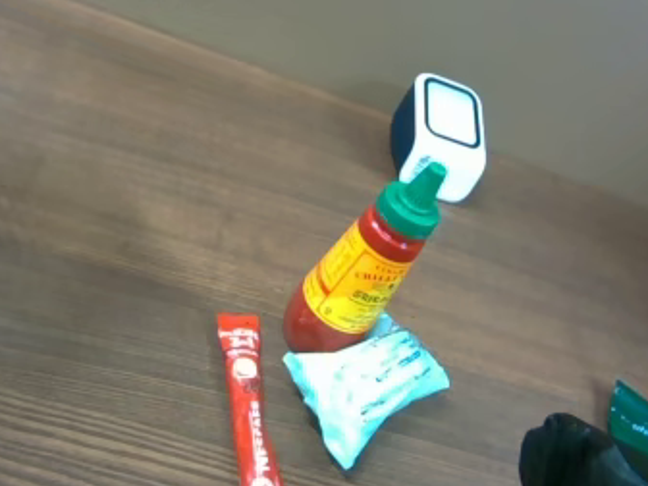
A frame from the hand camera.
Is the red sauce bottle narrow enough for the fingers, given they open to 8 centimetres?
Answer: yes
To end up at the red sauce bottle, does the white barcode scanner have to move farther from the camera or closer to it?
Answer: closer
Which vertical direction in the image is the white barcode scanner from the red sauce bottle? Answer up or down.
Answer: up
